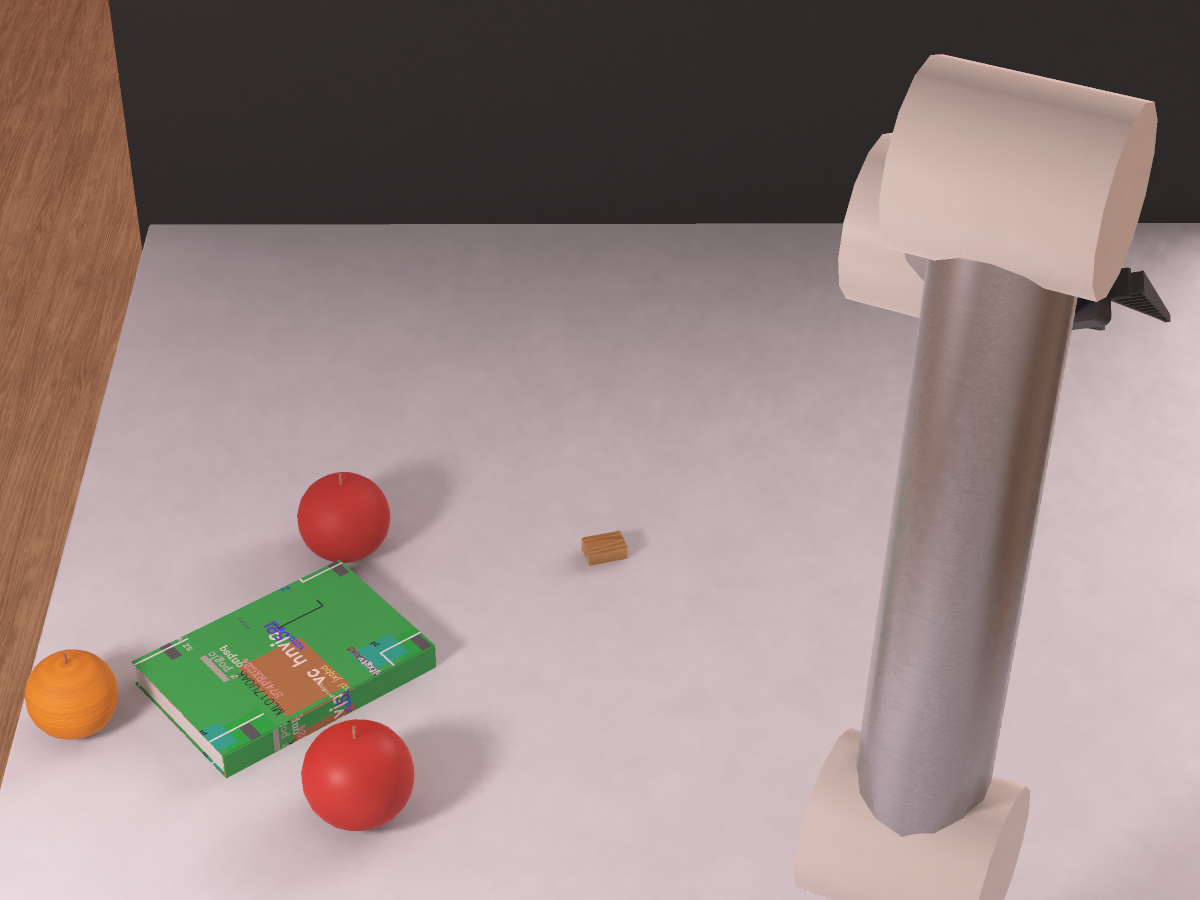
Tell me the distance from the viewpoint to the block at x=604, y=548. Measure in feet. Number only.
=> 6.6
Tell me how much more distant pixel x=350, y=241 is than pixel x=244, y=647. Measure in feet. Number only.
=> 1.7
What's the camera's distance to pixel x=362, y=781? Measure in feet. Number only.
=> 5.7
What depth does the camera see the book at x=283, y=667 at? Measure in feet. Number only.
=> 6.2
What is the Euclidean distance between the book at x=283, y=667 and the block at x=604, y=548? Measure in feet. Number only.
=> 1.0
what depth is pixel x=198, y=353 at
Measure in feet. Number only.
=> 7.4
Is pixel x=275, y=291 nearer than 20 feet to the camera or not? Write 1 for yes and 0 for no.
=> 1
